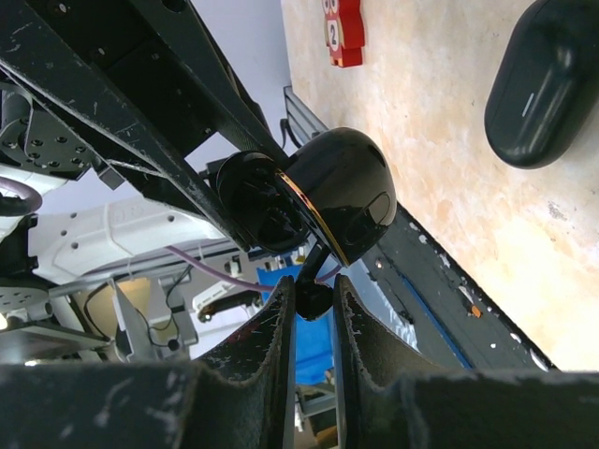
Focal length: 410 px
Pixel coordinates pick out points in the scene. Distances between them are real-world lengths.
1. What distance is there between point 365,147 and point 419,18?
16.7 cm
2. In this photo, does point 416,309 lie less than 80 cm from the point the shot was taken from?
yes
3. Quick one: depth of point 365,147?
11.9 cm
